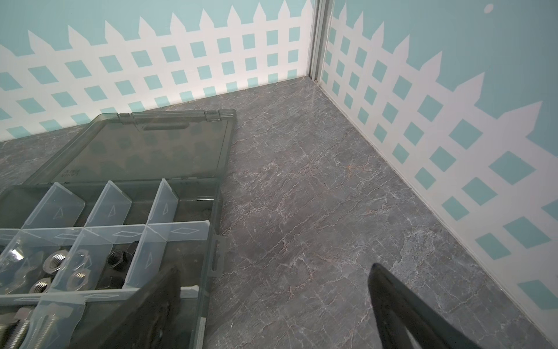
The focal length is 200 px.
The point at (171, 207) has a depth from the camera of 29cm.
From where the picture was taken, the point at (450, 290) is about 24cm away.
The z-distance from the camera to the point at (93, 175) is 34cm.
